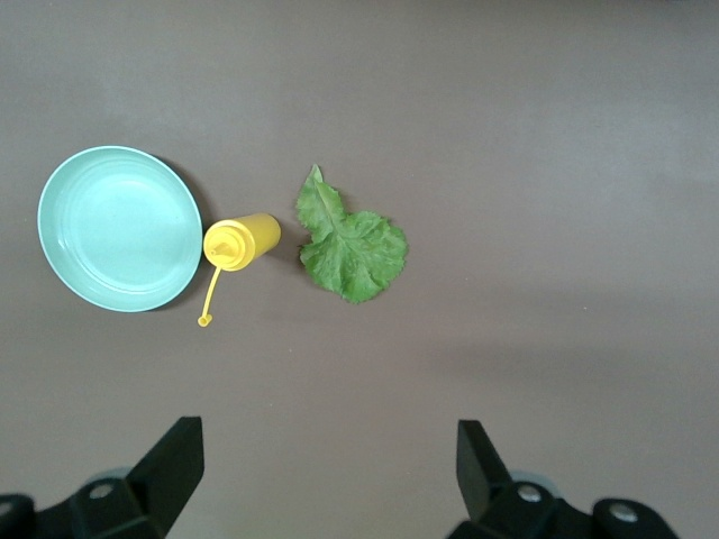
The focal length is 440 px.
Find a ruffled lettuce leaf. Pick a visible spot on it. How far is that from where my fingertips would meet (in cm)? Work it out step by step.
Where the fingertips would meet: at (333, 429), depth ≈ 16.4 cm
Ruffled lettuce leaf: at (352, 245), depth ≈ 52.9 cm
Forward = object depth - fingertip depth = 52.9 - 16.4 = 36.5 cm
Right of the fingertips ≈ -0.1 cm
Down from the fingertips ≈ -9.1 cm
Total distance = sqrt(forward^2 + right^2 + down^2) = sqrt(36.5^2 + (-0.1)^2 + (-9.1)^2) = 37.6 cm
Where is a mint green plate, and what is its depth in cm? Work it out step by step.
Pixel: (118, 227)
Edge pixels: (120, 146), (120, 311)
Span in pixels = 311 - 146 = 165 px
Physical span ≈ 19.9 cm
Distance from the camera = focal length * physical span / span in pixels = 440 * 19.9 / 165 = 53.1 cm
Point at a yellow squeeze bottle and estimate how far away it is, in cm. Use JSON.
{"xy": [242, 240], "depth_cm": 39.1}
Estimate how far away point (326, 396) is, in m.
0.579
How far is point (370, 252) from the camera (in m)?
0.530
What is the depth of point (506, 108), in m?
0.500
